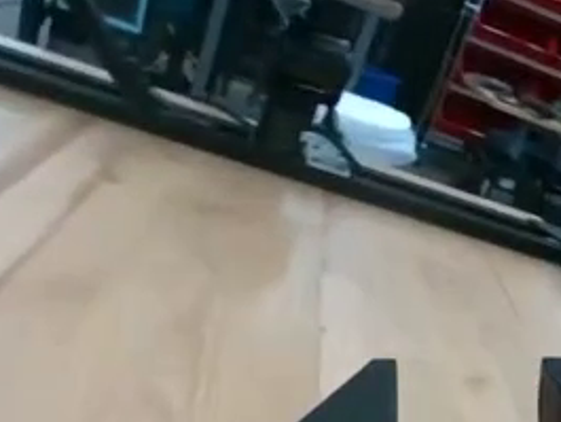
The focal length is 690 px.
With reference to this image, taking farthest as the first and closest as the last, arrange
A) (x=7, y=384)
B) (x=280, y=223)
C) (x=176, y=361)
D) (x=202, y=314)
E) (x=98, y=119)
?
1. (x=98, y=119)
2. (x=280, y=223)
3. (x=202, y=314)
4. (x=176, y=361)
5. (x=7, y=384)

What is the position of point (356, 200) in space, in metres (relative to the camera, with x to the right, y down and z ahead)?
(0.085, -0.011, 0.747)

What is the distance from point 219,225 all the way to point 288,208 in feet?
0.34

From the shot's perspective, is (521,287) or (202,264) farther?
(521,287)

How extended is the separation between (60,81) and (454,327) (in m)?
0.47

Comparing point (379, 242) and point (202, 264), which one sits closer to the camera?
point (202, 264)

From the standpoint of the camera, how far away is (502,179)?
329.3 centimetres

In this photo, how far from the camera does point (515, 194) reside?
3218 millimetres

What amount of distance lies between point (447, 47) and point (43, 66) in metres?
3.04

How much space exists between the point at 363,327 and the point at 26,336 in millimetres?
217

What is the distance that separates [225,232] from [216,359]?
0.18 m

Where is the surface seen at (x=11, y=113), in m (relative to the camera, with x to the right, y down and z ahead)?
(-0.235, -0.085, 0.668)

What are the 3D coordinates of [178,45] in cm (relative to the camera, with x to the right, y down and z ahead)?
(-37.8, -63.8, 283.3)

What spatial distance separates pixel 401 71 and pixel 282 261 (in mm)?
3250

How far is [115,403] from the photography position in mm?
341

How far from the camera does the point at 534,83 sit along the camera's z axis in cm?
349.9

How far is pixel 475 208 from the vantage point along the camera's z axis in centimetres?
80.4

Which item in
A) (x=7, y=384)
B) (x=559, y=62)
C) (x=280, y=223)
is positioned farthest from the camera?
(x=559, y=62)

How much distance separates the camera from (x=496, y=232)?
0.76 m

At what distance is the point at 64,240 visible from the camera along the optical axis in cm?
47.8

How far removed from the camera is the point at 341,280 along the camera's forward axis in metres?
0.55

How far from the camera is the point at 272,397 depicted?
37.9 centimetres

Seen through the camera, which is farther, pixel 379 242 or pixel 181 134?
pixel 181 134
